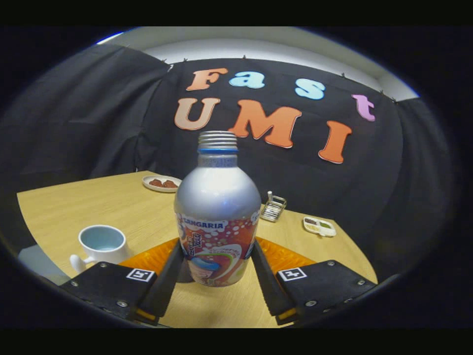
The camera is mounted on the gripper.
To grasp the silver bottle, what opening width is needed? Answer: Around 6.3 cm, I'd say.
